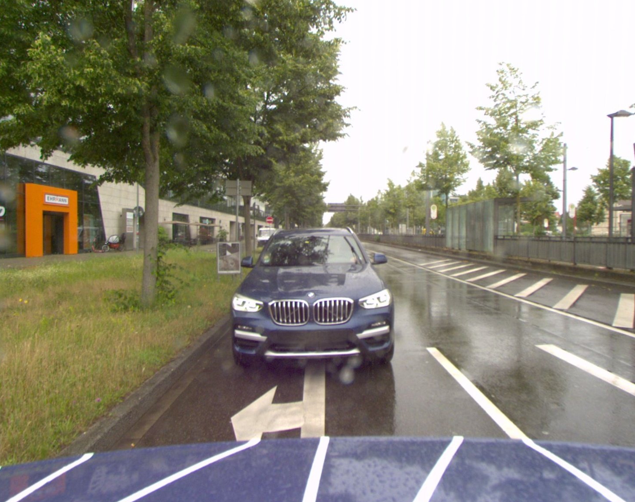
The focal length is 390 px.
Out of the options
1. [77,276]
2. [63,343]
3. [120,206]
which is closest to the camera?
[63,343]

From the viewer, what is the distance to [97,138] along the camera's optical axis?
7.11 meters

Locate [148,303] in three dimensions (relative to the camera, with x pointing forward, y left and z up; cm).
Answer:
(694, 294, -90)

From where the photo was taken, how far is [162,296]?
7.36 m

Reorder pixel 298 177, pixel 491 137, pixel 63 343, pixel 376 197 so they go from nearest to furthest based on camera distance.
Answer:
pixel 63 343, pixel 491 137, pixel 298 177, pixel 376 197

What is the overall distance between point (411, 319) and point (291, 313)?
4340 millimetres

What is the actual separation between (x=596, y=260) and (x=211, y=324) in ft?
36.7

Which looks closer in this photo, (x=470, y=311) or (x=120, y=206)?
(x=470, y=311)

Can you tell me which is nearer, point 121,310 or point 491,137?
point 121,310

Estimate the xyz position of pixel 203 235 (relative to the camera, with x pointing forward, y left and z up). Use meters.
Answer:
(50.33, 14.38, 1.97)

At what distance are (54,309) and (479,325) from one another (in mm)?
7988

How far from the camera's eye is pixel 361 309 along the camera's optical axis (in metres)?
4.05

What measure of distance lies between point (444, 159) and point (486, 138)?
9.15 metres

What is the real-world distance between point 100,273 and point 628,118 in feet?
54.8

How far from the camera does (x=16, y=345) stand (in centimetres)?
501

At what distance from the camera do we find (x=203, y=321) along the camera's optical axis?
6750 millimetres

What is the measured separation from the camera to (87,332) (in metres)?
5.48

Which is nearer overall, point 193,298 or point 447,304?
point 193,298

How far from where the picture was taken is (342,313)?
3971 millimetres

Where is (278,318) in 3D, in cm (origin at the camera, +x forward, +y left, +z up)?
(388, 38, -65)

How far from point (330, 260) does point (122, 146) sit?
4047mm

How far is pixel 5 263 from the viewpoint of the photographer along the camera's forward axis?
18373 mm

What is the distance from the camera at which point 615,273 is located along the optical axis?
36.8 feet
